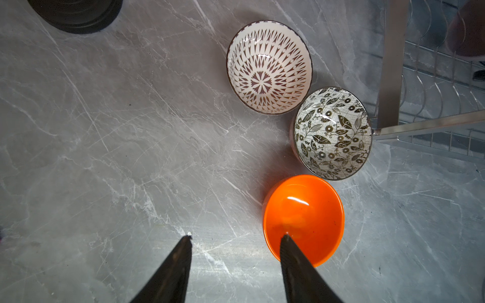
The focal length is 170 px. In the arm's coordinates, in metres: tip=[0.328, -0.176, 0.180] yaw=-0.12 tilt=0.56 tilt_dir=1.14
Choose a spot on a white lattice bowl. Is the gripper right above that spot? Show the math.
White lattice bowl: at (268, 63)
Spot straight below the gripper: (217, 192)
Offset right in the picture: about 0.075 m
Offset up in the picture: about 0.180 m
Picture right, in the arm's axes = (cos(yaw), sin(yaw)) = (cos(-0.12), sin(-0.12)) = (0.993, -0.120)
Picture up, in the arm's axes = (-sin(yaw), cos(yaw)) = (0.120, 0.993)
Move = offset right * picture right + offset up * picture up = 0.075 * (0.993, -0.120) + 0.180 * (0.120, 0.993) = (0.096, 0.170) m
Target = tip + move = (0.328, -0.176) + (0.096, 0.170) = (0.424, -0.006) m
Distance to move = sqrt(0.096^2 + 0.170^2) = 0.195 m
Lined up (within 0.02 m)? 0.195 >= 0.02, so no
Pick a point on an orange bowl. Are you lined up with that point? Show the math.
Orange bowl: at (302, 206)
Spot straight below the gripper: (217, 192)
Offset right in the picture: about 0.124 m
Offset up in the picture: about -0.020 m
Picture right, in the arm's axes = (cos(yaw), sin(yaw)) = (cos(-0.12), sin(-0.12)) = (0.993, -0.120)
Picture up, in the arm's axes = (-sin(yaw), cos(yaw)) = (0.120, 0.993)
Move = offset right * picture right + offset up * picture up = 0.124 * (0.993, -0.120) + (-0.020) * (0.120, 0.993) = (0.121, -0.035) m
Target = tip + move = (0.328, -0.176) + (0.121, -0.035) = (0.449, -0.211) m
Distance to move = sqrt(0.121^2 + (-0.035)^2) = 0.126 m
Lined up (within 0.02 m)? 0.126 >= 0.02, so no
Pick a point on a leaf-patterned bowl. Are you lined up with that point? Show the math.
Leaf-patterned bowl: at (331, 133)
Spot straight below the gripper: (217, 192)
Offset right in the picture: about 0.180 m
Offset up in the picture: about 0.084 m
Picture right, in the arm's axes = (cos(yaw), sin(yaw)) = (cos(-0.12), sin(-0.12)) = (0.993, -0.120)
Picture up, in the arm's axes = (-sin(yaw), cos(yaw)) = (0.120, 0.993)
Move = offset right * picture right + offset up * picture up = 0.180 * (0.993, -0.120) + 0.084 * (0.120, 0.993) = (0.189, 0.062) m
Target = tip + move = (0.328, -0.176) + (0.189, 0.062) = (0.517, -0.114) m
Distance to move = sqrt(0.189^2 + 0.062^2) = 0.199 m
Lined up (within 0.02 m)? 0.199 >= 0.02, so no
